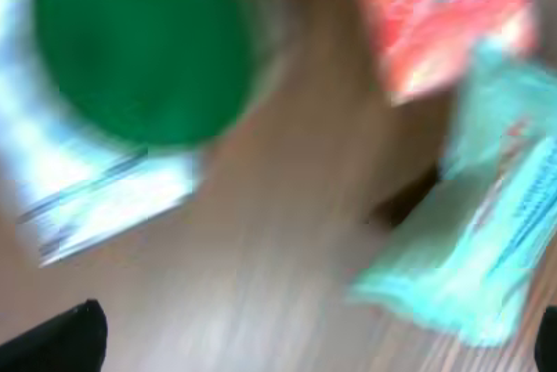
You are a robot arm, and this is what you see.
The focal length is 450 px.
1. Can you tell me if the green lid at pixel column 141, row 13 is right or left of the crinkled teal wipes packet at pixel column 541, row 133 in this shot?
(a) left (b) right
(a)
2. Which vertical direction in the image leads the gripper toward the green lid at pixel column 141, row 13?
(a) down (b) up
(b)
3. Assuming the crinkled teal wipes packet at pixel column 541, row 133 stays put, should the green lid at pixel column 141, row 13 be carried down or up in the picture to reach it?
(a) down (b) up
(a)
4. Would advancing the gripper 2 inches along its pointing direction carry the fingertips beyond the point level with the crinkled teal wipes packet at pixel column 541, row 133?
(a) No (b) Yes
(a)
